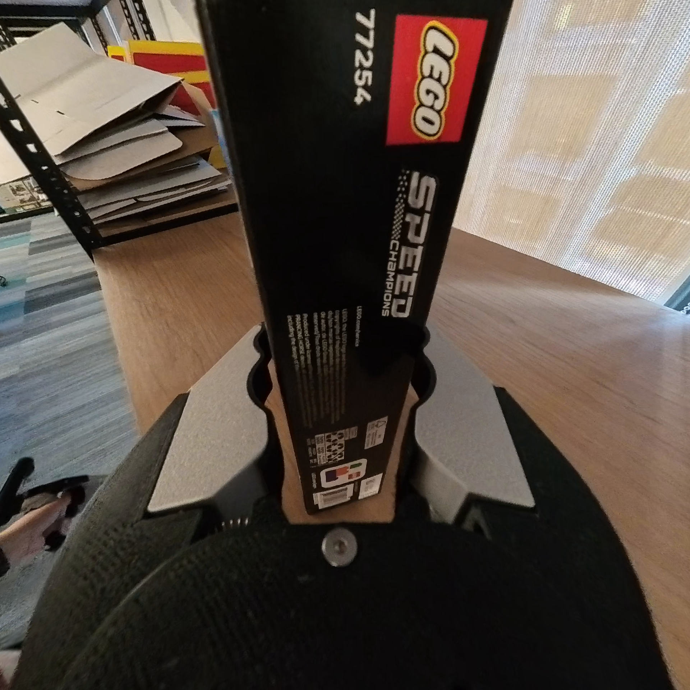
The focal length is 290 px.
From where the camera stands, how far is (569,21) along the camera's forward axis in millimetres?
349

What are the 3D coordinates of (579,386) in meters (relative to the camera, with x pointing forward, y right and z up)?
(0.300, 0.243, -0.043)

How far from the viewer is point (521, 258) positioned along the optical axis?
1.613ft

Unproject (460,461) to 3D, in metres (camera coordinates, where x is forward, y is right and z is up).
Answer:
(0.068, 0.027, -0.028)

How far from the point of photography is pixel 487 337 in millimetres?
356

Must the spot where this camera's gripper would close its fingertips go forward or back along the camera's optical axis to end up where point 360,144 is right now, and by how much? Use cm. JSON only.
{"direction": "back", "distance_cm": 8.6}

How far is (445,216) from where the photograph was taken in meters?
0.085

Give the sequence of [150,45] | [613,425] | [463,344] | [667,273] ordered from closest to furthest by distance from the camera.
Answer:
[613,425] < [463,344] < [667,273] < [150,45]

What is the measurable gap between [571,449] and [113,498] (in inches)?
12.47

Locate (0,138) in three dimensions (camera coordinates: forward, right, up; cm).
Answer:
(64.6, -76.8, 46.0)

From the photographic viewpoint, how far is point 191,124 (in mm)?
686

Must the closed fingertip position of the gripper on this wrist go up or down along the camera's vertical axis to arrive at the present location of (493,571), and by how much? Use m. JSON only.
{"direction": "down", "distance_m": 0.050}

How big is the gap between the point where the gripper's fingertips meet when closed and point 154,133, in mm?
764

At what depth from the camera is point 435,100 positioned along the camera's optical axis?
0.215ft

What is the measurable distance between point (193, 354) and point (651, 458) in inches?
18.24

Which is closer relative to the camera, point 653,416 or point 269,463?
point 269,463

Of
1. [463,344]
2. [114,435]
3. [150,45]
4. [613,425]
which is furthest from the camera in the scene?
[114,435]

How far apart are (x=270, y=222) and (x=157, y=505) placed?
6.9cm

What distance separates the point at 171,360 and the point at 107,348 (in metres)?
2.322

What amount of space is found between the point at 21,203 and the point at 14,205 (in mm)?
74

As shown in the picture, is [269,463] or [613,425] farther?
[613,425]

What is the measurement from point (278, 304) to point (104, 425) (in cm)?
210.6

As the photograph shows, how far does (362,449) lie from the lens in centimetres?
16.3

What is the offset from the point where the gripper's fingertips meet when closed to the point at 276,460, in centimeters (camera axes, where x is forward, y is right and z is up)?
(-7.6, -1.7, -4.4)

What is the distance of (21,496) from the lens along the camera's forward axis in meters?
0.555

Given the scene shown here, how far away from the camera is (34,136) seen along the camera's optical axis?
1.469 ft

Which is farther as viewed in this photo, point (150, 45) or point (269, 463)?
point (150, 45)
